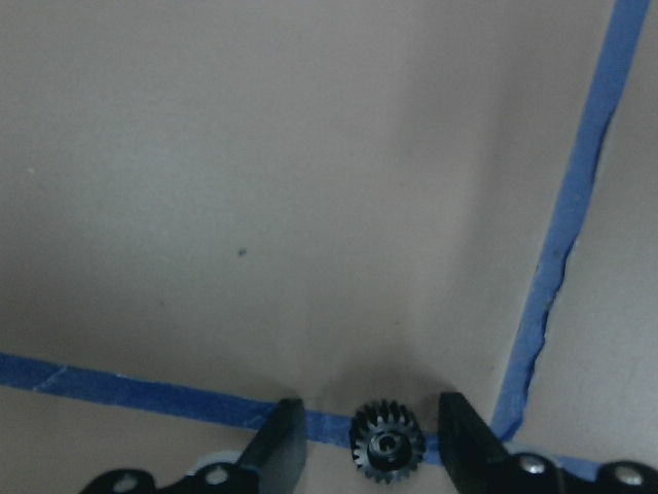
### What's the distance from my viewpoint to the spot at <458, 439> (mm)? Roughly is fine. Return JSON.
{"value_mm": 128}

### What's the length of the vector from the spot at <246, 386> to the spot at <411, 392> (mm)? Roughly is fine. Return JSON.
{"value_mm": 52}

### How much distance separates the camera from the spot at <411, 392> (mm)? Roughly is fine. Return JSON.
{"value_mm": 150}

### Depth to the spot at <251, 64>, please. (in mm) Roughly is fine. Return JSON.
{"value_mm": 134}

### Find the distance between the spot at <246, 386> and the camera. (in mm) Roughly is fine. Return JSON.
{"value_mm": 147}

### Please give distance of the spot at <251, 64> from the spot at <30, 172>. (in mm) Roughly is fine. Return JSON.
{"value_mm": 70}

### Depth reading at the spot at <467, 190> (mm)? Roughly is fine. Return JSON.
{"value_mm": 142}

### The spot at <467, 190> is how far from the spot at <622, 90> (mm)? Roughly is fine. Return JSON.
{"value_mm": 54}

